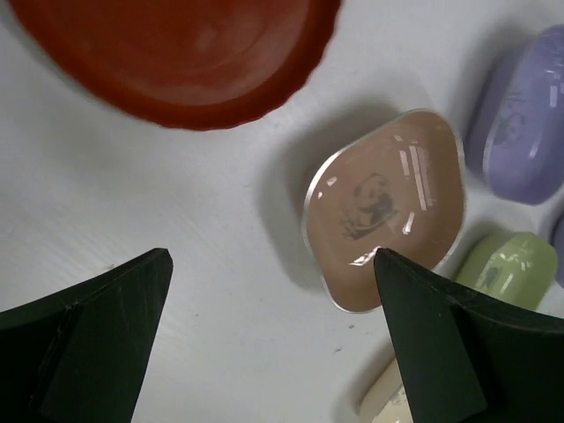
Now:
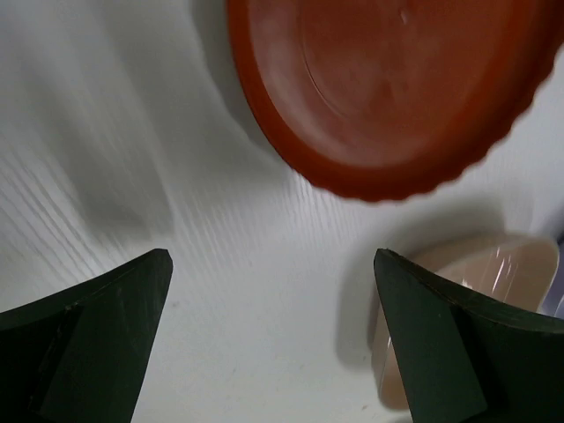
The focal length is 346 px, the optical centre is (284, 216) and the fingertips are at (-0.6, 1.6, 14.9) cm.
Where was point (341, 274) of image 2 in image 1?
[253, 198]
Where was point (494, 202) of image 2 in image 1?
[377, 93]
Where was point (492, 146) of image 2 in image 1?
[327, 44]
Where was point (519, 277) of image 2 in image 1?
[433, 153]
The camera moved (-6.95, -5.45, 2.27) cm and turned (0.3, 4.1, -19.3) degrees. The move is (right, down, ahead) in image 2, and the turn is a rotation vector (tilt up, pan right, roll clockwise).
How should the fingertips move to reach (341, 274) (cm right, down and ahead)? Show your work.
In image 1: (253, 198)
Lens distortion: small
With the camera's turn undone = (253, 198) rotated by (-0.3, -4.1, 19.3) degrees = (236, 186)
Parallax in x = 236 − 341 = -105 px
Pixels from centre = 236 − 284 = -48 px
Depth = (focal length × move right − pixels from centre × move ahead) / parallax = (346 × (-6.95) − (-48) × 2.27) / (-105) = (-2404.7 − (-108.96)) / (-105) = -2295.74 / (-105) = 21.9 cm
Right of the camera = (x − centre x) × depth / focal length = (341 − 284) × 21.9 / 346 = 3.6 cm
Down from the camera = (y − centre y) × depth / focal length = (274 − 216) × 21.9 / 346 = 3.7 cm
Offset = (right, down, depth) − fingertips = (3.6, 3.7, 21.9) − (-0.6, 1.6, 14.9) = (4.2, 2.1, 7.0) cm
Between the fingers? no
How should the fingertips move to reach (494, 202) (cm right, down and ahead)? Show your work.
In image 1: (377, 93)
Lens distortion: small
With the camera's turn undone = (377, 93) rotated by (-0.3, -4.1, 19.3) degrees = (385, 130)
Parallax in x = 385 − 494 = -109 px
Pixels from centre = 385 − 284 = 101 px
Depth = (focal length × move right − pixels from centre × move ahead) / parallax = (346 × (-6.95) − 101 × 2.27) / (-109) = (-2404.7 − 229.27) / (-109) = -2633.97 / (-109) = 24.2 cm
Right of the camera ≈ 14.9 cm
Down from the camera ≈ -1.0 cm
Offset = (right, down, depth) − fingertips = (14.9, -1.0, 24.2) − (-0.6, 1.6, 14.9) = (15.5, -2.6, 9.3) cm
Between the fingers? no
